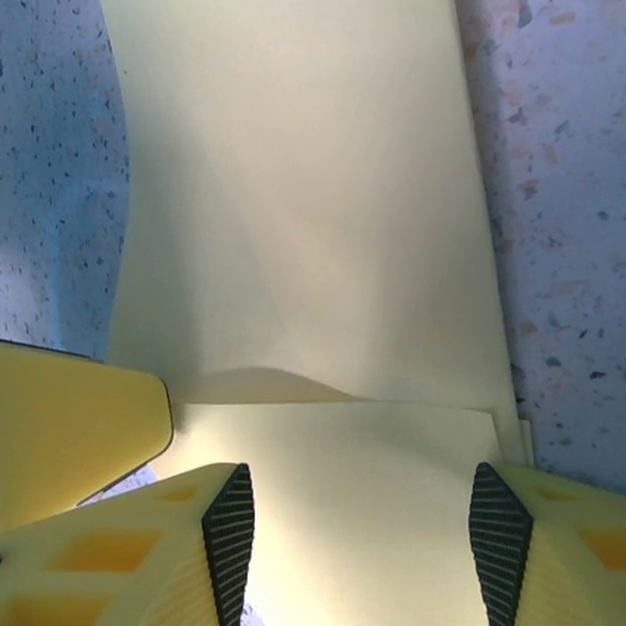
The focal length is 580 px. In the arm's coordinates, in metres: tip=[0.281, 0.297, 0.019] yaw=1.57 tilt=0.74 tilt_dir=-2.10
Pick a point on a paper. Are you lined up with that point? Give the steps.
Paper: pixel (363, 485)
Where the gripper would land if it went straight down: (408, 466)
Offset right in the image: about -0.010 m
Offset up in the image: about -0.006 m
Image right, in the arm's axes = (cos(yaw), sin(yaw)) = (cos(1.57), sin(1.57)) = (0.001, 1.000)
Image up, in the arm's axes = (-sin(yaw), cos(yaw)) = (-1.000, 0.001)
Move = offset right * image right + offset up * image up = -0.010 * (0.001, 1.000) + (-0.006) * (-1.000, 0.001) = (0.006, -0.010) m
New position = tip + move = (0.281, 0.297) + (0.006, -0.010) = (0.287, 0.287) m
Distance to move = sqrt(0.006^2 + (-0.010)^2) = 0.012 m
Lined up (within 0.02 m)? 0.012 < 0.02, so yes
